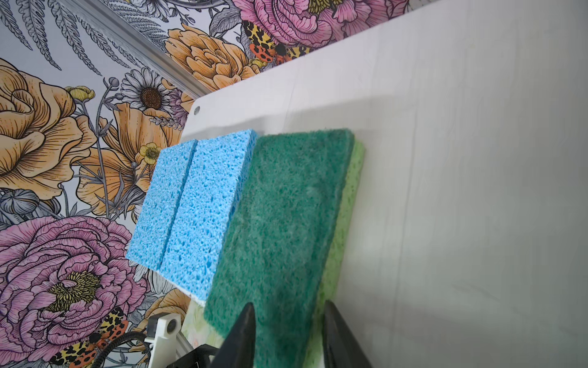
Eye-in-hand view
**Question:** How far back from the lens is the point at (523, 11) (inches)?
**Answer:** About 3.6 in from the camera.

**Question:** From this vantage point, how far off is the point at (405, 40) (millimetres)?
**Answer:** 121 mm.

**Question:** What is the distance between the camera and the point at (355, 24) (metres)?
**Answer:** Depth: 0.319 m.

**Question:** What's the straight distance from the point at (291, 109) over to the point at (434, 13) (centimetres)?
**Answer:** I'd say 9.8 cm.

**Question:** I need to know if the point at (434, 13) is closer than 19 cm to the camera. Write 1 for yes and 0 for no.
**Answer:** 1

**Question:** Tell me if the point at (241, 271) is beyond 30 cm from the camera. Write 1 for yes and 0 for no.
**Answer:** 0

